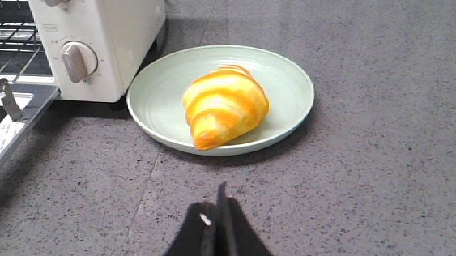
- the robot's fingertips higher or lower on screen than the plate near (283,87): lower
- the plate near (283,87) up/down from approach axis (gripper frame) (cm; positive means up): -4.9
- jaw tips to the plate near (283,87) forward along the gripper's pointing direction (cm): 33.6
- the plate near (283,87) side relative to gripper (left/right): right
